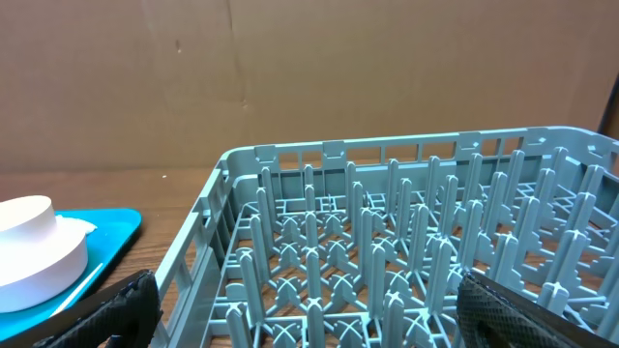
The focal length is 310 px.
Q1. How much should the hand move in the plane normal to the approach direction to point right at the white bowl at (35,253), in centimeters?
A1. left: 28.1 cm; down: 13.8 cm

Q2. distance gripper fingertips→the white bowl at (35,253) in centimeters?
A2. approx. 36.3 cm

